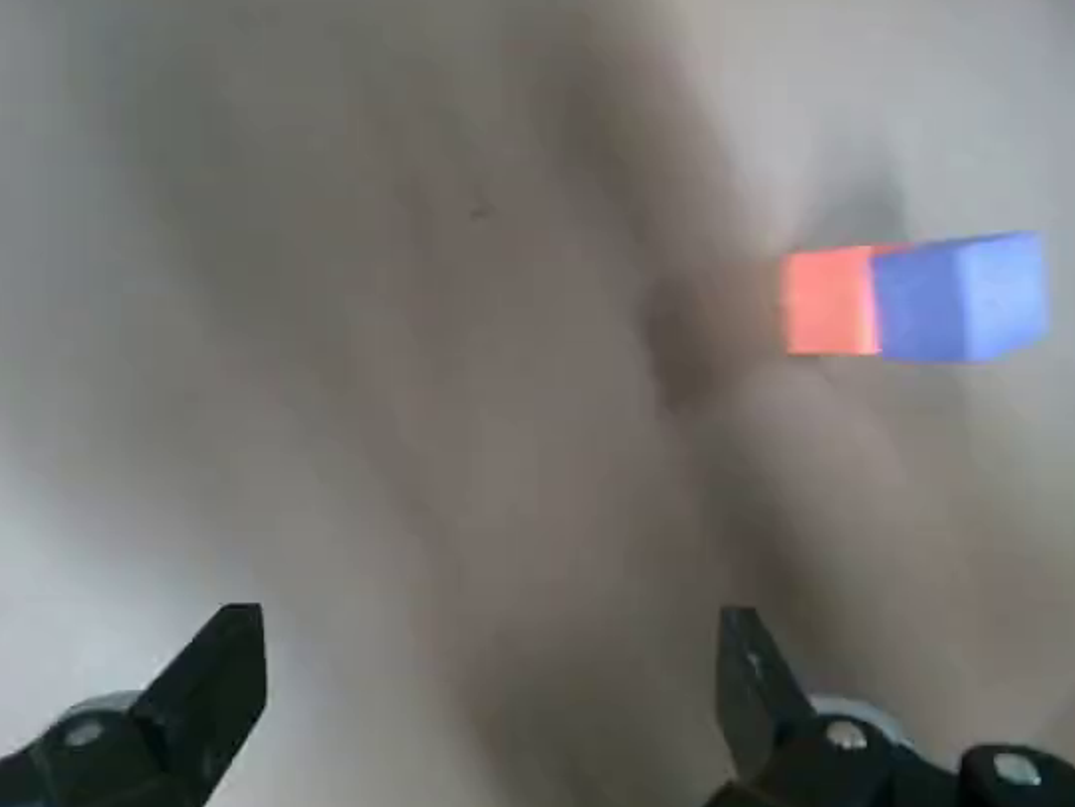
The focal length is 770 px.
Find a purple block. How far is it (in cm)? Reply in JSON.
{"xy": [966, 298], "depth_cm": 38.5}
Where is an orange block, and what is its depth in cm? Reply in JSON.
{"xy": [826, 286], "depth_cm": 45.9}
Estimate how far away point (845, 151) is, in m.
0.503
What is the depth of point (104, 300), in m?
0.334
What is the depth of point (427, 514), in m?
0.401
